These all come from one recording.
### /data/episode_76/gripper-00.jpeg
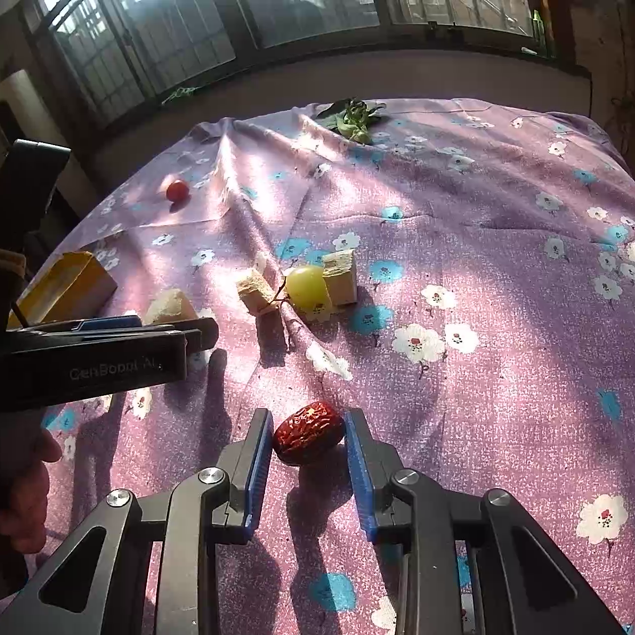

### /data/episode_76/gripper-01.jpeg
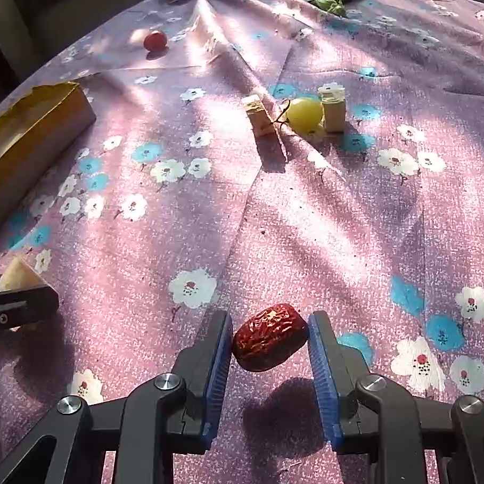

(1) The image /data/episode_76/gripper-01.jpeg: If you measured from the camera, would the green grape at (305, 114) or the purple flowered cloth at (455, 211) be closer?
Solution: The purple flowered cloth
